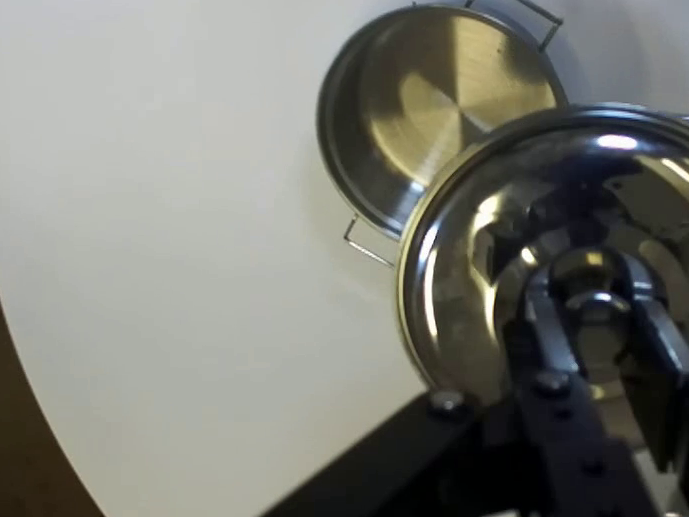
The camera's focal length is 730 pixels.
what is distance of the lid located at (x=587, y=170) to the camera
176 mm.
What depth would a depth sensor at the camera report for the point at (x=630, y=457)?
96 mm.
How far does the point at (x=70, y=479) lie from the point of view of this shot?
1913 mm.
